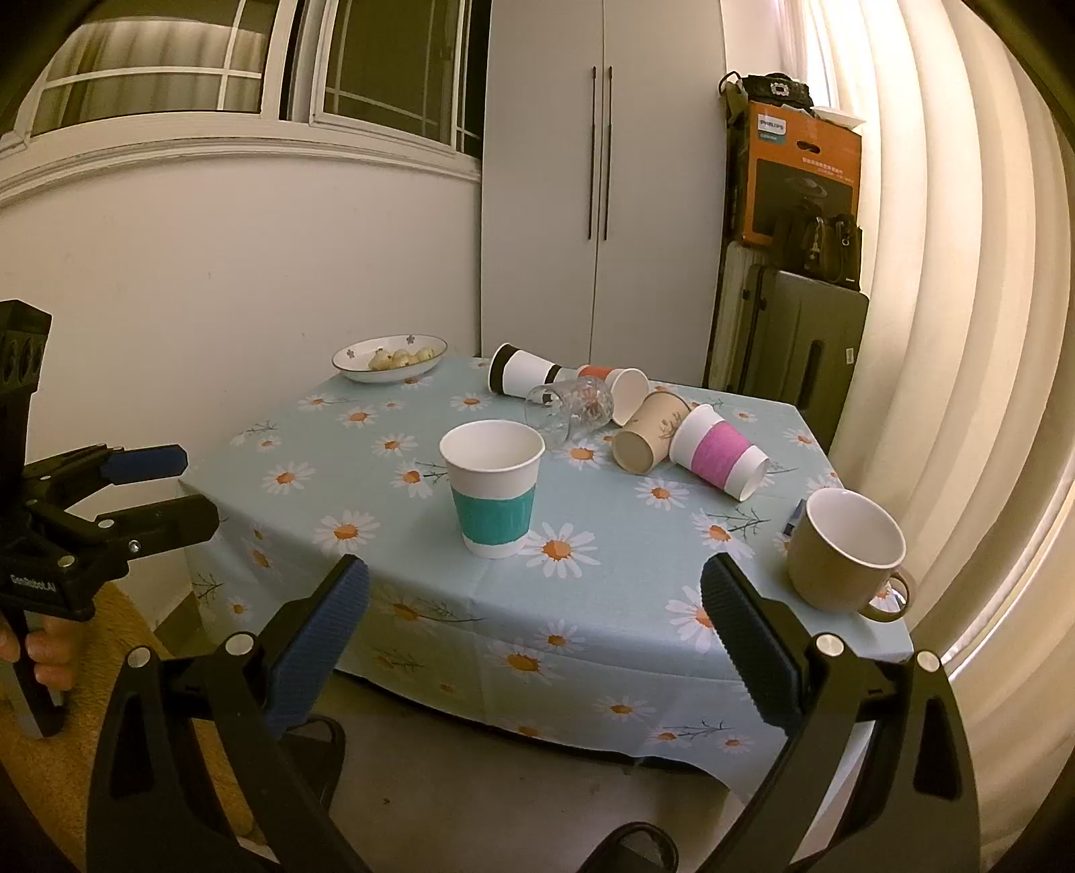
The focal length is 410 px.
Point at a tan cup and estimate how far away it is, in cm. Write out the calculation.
Position in the image: (648, 430)
Endpoints: (632, 416), (669, 448)
Apparent size = √((669 − 632)² + (448 − 416)²) = 49 px
Actual size ≈ 5.1 cm
Depth = focal length × actual size / apparent size = 410 × 5.1 / 49 = 42.7 cm
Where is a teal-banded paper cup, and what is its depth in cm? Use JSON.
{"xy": [493, 496], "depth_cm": 28.1}
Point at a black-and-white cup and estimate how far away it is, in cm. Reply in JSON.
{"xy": [525, 369], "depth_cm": 55.4}
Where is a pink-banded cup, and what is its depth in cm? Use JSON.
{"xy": [719, 454], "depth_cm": 37.7}
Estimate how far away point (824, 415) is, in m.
1.072
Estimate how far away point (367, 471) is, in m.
0.421
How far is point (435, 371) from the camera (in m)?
0.687
